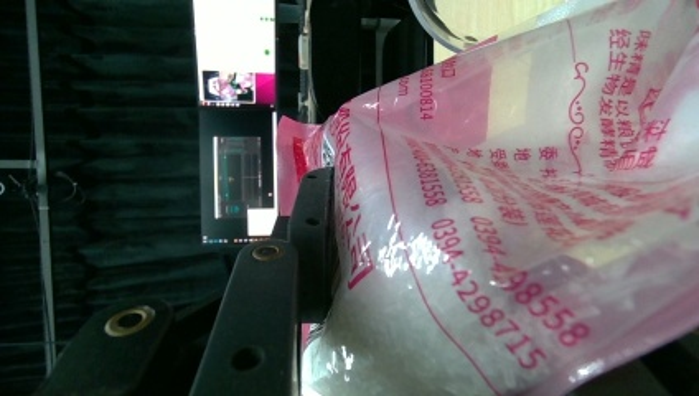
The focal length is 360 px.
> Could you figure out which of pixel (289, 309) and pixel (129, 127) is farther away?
pixel (129, 127)
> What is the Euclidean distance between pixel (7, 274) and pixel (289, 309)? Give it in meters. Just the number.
2.82
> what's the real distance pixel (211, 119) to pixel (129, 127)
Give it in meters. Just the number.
0.63
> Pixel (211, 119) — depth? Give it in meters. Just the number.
1.81
